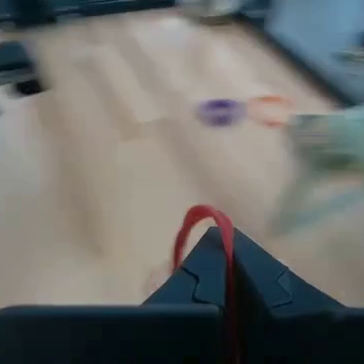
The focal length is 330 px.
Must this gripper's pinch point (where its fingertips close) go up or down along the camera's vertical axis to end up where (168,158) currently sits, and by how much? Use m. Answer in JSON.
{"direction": "up", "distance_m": 0.047}

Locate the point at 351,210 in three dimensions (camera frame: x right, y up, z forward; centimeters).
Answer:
(19.1, -3.2, 35.8)

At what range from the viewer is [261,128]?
1.439 ft

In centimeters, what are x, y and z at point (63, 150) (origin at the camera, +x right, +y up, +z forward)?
(-13.7, 3.7, 38.9)

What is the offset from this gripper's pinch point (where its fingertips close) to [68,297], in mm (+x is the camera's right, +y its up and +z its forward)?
(-112, -79, 173)

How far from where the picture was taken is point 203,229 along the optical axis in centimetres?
33.2

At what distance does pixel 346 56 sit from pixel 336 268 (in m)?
0.427

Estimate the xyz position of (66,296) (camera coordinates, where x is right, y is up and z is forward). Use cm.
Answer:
(-9.8, -9.8, 28.2)

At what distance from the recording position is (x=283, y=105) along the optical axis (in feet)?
1.558

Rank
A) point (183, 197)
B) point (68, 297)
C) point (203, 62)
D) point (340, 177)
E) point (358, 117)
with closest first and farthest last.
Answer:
point (358, 117) → point (68, 297) → point (183, 197) → point (340, 177) → point (203, 62)

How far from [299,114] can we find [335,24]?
0.313 m

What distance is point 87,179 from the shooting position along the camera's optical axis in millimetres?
364

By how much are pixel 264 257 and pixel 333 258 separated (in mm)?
278

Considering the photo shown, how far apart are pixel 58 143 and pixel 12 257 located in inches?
5.84

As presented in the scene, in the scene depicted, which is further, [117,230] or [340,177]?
[340,177]

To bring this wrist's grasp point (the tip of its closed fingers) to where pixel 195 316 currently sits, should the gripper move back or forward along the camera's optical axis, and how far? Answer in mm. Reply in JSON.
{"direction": "back", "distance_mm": 73}

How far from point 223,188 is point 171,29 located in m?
0.371

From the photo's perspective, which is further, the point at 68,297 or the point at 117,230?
the point at 117,230

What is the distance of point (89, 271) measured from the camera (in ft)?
0.975

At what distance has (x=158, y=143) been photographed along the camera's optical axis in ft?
1.335

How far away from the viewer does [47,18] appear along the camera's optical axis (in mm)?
573

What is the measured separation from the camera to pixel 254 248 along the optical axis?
87 millimetres

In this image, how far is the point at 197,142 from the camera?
0.413 metres

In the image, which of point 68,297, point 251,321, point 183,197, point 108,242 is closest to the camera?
point 251,321

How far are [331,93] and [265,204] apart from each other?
0.841 ft

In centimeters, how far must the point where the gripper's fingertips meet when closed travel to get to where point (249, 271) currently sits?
3.5

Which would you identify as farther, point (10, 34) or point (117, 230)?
point (10, 34)
